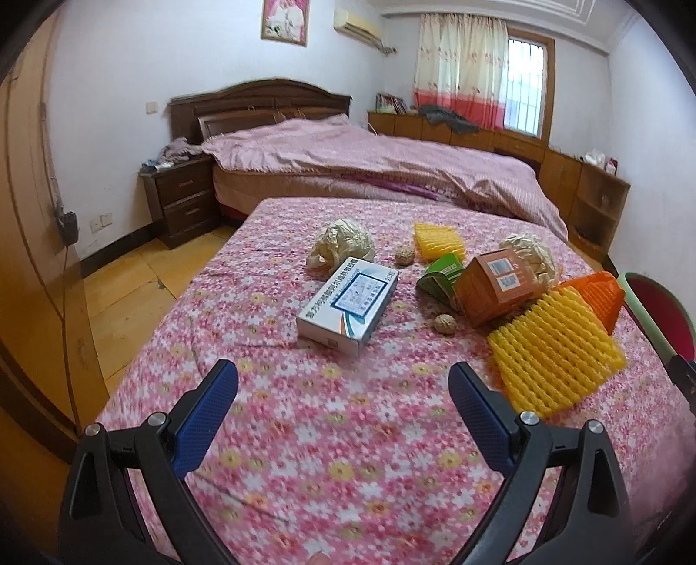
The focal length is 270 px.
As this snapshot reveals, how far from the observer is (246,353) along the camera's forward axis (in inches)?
7.07

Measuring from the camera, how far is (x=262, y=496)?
101 millimetres

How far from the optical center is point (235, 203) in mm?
1430

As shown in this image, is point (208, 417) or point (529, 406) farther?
point (529, 406)

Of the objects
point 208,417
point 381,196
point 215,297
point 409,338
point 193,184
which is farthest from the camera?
point 193,184

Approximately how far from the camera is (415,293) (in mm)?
238

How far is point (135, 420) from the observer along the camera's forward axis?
0.118m

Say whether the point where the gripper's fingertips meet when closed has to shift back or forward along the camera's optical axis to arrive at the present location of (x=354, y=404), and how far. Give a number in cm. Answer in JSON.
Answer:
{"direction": "forward", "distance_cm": 2.1}

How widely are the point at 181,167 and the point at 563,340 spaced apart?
1.737 meters

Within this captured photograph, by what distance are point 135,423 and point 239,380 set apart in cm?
8.3

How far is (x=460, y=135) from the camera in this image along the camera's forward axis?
2528mm

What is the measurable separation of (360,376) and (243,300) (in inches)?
4.80

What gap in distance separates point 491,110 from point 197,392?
11.926 feet

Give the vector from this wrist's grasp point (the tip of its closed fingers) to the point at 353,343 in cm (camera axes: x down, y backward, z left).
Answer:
(0.3, -4.4, -0.6)

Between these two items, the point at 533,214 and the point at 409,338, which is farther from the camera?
the point at 533,214

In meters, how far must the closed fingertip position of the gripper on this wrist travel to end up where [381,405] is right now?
0.047

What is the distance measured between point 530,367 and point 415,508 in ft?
0.359

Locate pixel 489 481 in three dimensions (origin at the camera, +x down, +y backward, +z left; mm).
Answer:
(108, -103, -80)

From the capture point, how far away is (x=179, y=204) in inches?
53.01

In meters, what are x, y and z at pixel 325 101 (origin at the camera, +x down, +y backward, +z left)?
(-1.943, -2.315, 0.203)

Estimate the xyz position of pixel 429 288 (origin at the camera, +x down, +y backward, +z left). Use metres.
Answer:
(0.001, -0.231, -0.076)

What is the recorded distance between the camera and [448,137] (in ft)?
8.599

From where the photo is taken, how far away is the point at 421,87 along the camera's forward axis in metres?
2.687

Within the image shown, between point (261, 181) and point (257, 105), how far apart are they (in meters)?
1.143

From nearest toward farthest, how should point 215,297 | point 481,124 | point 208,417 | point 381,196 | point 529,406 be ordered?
point 208,417 < point 529,406 < point 215,297 < point 381,196 < point 481,124

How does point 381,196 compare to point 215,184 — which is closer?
point 381,196

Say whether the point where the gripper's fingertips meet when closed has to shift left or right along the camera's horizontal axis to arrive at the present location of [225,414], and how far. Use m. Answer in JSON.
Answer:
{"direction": "left", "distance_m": 0.048}
